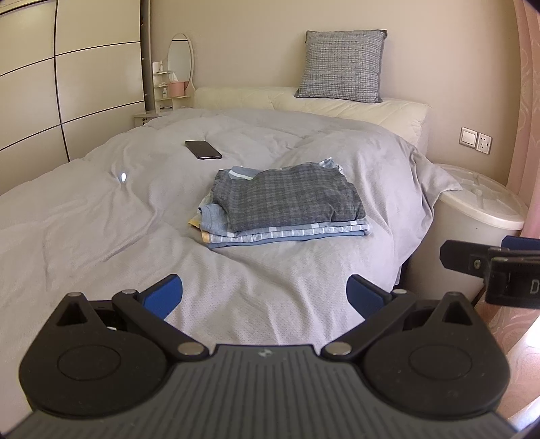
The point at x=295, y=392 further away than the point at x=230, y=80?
No.

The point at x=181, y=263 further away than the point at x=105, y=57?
No.

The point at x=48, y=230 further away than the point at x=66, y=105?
No.

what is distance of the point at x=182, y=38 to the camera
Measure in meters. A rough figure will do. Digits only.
1.7

